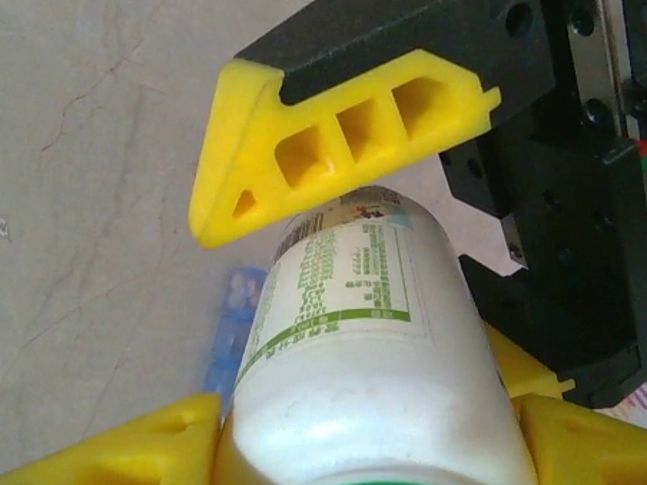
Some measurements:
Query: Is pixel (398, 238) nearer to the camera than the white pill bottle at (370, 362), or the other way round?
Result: the white pill bottle at (370, 362)
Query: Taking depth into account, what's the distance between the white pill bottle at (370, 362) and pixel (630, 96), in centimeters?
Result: 8.1 cm
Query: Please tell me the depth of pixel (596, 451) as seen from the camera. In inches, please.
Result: 2.7 in
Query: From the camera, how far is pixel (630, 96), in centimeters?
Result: 11.3 cm
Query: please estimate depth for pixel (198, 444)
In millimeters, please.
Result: 75 mm
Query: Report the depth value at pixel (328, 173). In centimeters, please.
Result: 10.3 cm
